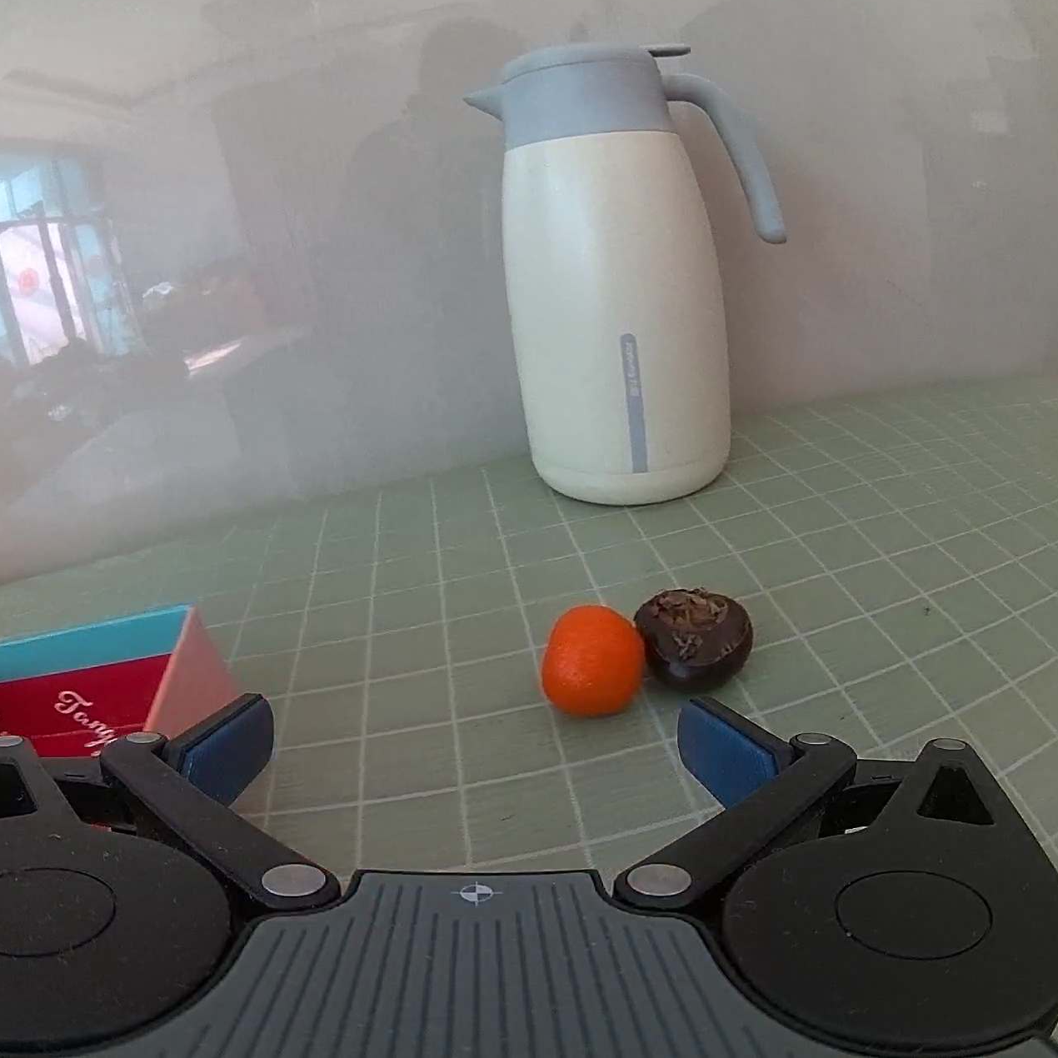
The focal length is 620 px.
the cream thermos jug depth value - 29cm
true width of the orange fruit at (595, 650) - 4cm
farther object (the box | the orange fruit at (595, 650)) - the box
